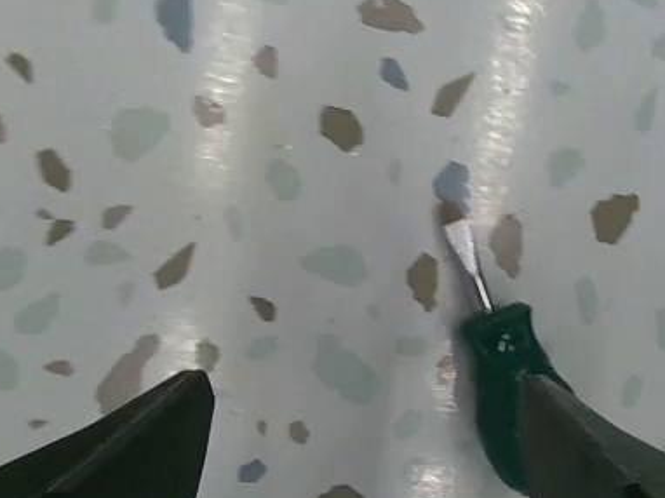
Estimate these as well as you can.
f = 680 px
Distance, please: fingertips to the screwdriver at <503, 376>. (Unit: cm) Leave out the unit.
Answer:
7.3
